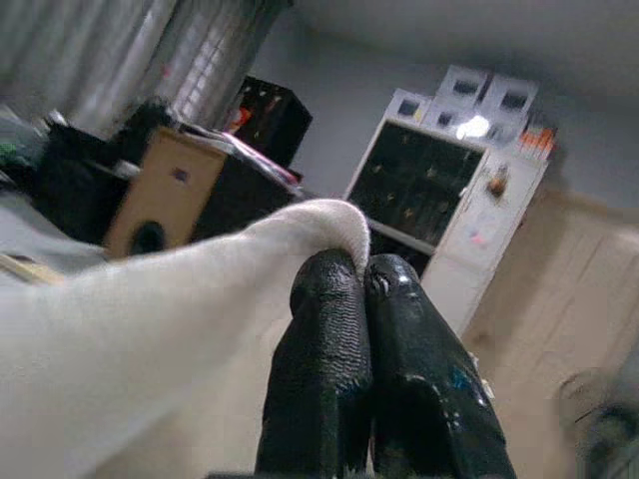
**Question:** Given 0.06 meters, is pixel (307, 215) nearer the camera than that?
**Answer:** no

**Question:** Can you estimate how far pixel (355, 312) is from pixel (174, 132)? Measure in m. Reply in plain English.
**Answer:** It comes to 0.911 meters.

**Question:** Tell me how much more distant pixel (174, 132) is than pixel (347, 322). Measure in m. Reply in plain English.
**Answer:** Around 0.812 meters, I think.

**Question:** Find the depth of pixel (355, 312). Measure in m. Reply in plain English.
**Answer:** About 0.069 meters from the camera.

**Question:** Report the depth value at pixel (358, 295). Measure in m. Reply in plain English.
**Answer:** The depth is 0.074 meters.

